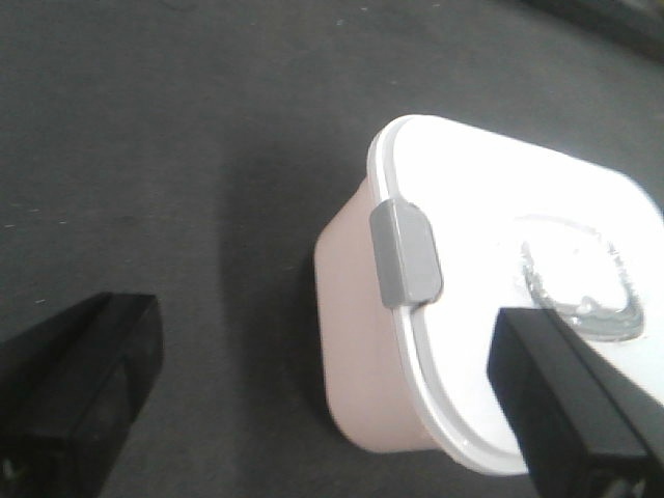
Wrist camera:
Give me the range from the camera to the spot at pixel (52, 331). Don't use digits.
=> four inches
Is it the spot at pixel (335, 298) or the spot at pixel (411, 407) that's farther from the camera?
=> the spot at pixel (335, 298)
what depth is the spot at pixel (409, 386) at
Don't use digits.
=> eleven inches
